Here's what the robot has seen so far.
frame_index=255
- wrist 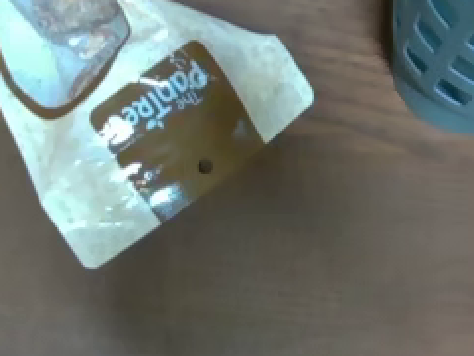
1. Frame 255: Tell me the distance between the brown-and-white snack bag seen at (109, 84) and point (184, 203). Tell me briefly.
Looks like 0.070 meters.
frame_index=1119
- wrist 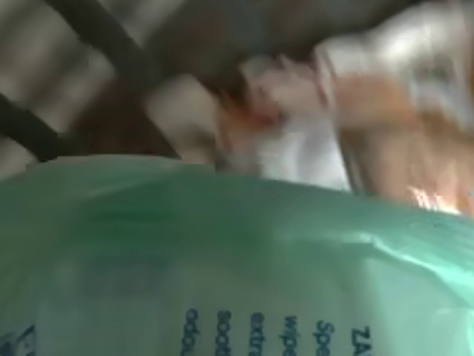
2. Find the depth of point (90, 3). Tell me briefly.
0.182 meters, roughly.
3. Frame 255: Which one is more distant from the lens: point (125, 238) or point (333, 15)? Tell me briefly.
Point (333, 15).
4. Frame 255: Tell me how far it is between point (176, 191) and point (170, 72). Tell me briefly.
approx 0.058 meters
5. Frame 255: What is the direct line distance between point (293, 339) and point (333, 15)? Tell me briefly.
About 0.193 meters, straight-line.
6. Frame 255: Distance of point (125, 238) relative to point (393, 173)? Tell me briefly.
Just about 0.149 meters.
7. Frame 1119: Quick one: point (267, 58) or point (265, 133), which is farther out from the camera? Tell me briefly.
It's point (267, 58).
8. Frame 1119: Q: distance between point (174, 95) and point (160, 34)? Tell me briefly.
Looks like 0.026 meters.
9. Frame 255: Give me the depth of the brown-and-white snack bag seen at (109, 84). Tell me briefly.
It's roughly 0.320 meters from the lens.
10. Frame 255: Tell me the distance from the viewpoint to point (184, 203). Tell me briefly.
It's 0.325 meters away.
